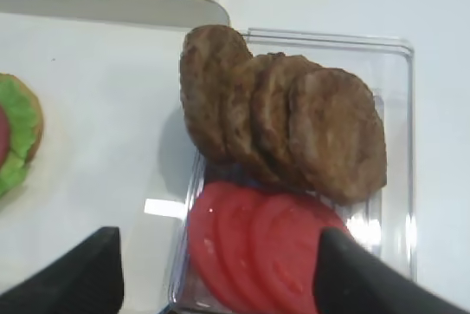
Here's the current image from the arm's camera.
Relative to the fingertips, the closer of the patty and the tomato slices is the tomato slices.
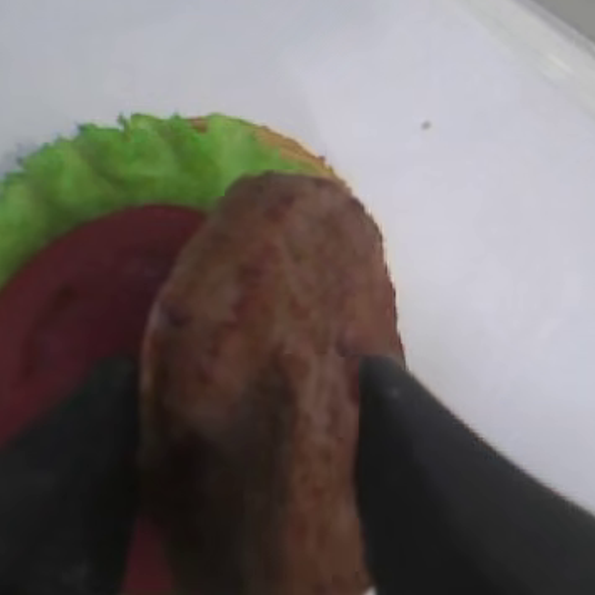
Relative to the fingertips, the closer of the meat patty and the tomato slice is the meat patty.
